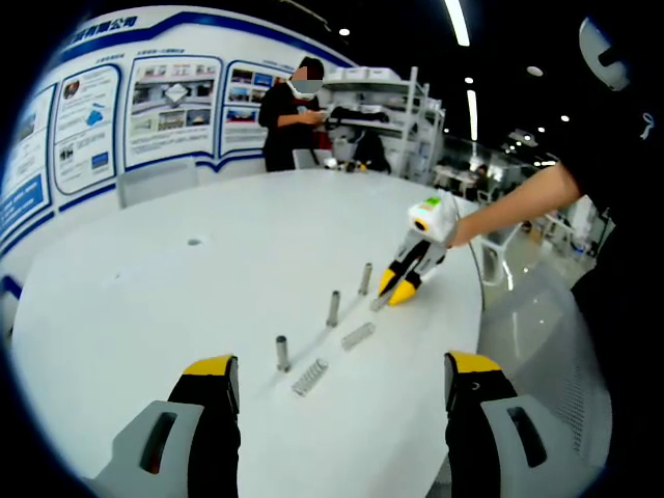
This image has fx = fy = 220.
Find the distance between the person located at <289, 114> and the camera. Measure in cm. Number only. 132.7
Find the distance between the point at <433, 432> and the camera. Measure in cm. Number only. 17.0
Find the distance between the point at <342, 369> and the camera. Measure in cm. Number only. 24.5
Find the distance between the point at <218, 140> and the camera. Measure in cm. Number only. 179.2
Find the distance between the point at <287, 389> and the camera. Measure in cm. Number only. 21.1
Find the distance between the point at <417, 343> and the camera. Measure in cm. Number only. 29.0
